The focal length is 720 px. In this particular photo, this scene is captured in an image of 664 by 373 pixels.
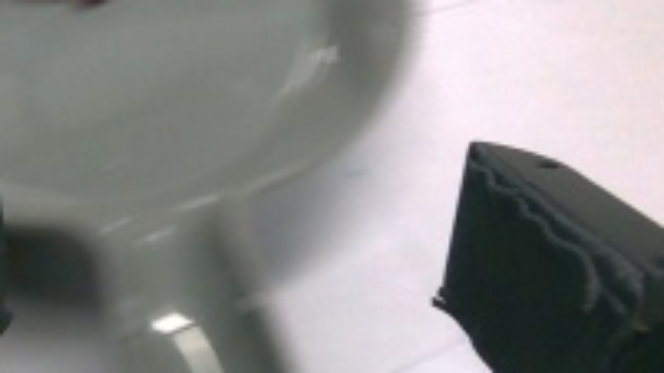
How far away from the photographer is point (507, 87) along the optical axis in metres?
0.23

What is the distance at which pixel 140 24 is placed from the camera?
0.20 metres

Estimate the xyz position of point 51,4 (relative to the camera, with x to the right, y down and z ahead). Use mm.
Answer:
(-79, -52, 197)

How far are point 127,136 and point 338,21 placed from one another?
7.7cm

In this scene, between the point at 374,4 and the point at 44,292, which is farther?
the point at 374,4

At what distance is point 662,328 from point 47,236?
127 millimetres

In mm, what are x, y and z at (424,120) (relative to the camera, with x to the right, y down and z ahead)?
(24, -18, 213)

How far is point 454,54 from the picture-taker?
0.758 feet

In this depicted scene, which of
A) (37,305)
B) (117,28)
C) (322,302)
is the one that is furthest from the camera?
(117,28)

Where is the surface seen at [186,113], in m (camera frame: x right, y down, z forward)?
(-0.039, -0.019, 0.189)

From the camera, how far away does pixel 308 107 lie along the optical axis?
201 mm

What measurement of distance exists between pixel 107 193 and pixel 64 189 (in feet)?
0.03

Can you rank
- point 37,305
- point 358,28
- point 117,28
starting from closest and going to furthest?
point 37,305 → point 117,28 → point 358,28

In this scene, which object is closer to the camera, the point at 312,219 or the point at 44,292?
the point at 44,292

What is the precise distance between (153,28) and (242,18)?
0.03 metres

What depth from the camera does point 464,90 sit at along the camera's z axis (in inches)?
8.79

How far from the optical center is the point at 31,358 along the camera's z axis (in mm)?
142

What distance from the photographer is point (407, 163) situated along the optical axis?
203 millimetres

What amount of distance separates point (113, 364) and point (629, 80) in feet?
0.59

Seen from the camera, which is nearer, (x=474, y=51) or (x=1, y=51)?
(x=1, y=51)

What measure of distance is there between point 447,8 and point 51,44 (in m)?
0.12

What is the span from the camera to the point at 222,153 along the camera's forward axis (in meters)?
0.18

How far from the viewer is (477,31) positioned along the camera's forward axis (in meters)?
0.24
